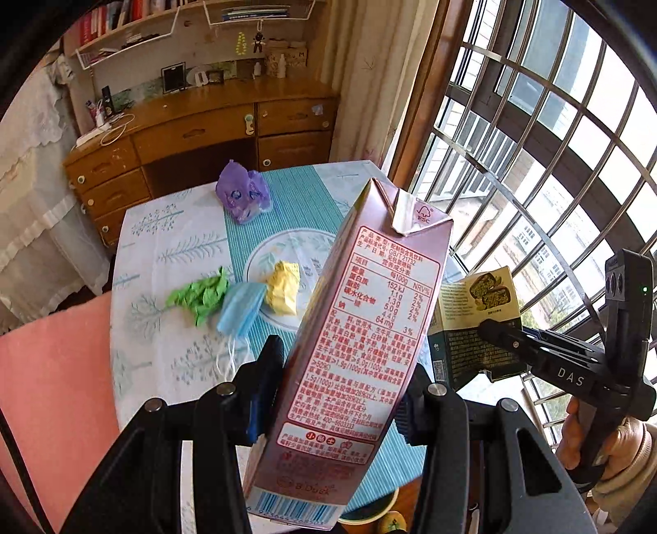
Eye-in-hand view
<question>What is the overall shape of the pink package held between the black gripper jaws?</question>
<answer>A tall rectangular box</answer>
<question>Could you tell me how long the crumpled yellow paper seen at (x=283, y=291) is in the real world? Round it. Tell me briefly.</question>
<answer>8 cm or so.</answer>
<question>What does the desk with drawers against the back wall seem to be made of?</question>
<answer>The desk seems to be made of brown wood.</answer>
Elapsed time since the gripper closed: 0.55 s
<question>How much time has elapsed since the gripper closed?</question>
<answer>0.55 s</answer>
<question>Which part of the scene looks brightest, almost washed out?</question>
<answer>The view through the window</answer>
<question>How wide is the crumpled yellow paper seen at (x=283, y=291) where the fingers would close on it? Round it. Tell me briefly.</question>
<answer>Close to 4 cm.</answer>
